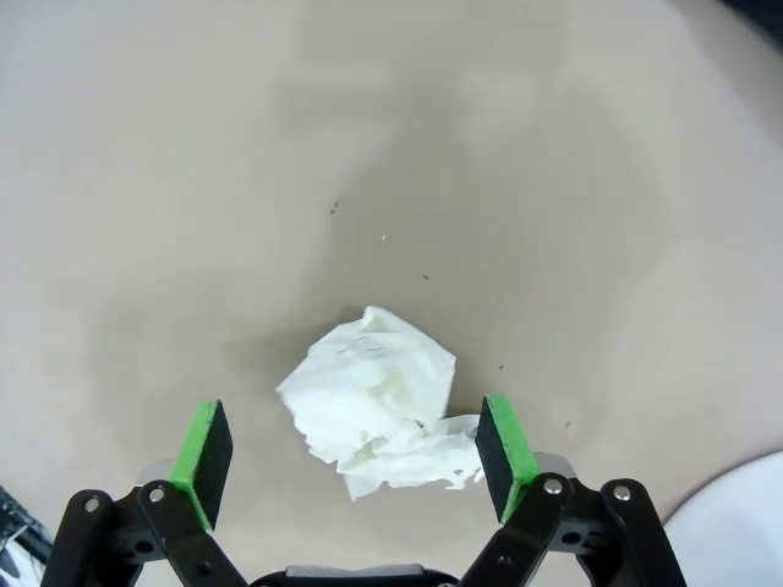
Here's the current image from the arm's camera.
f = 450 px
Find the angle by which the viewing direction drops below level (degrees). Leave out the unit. 65
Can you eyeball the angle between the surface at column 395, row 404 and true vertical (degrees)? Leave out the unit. 64
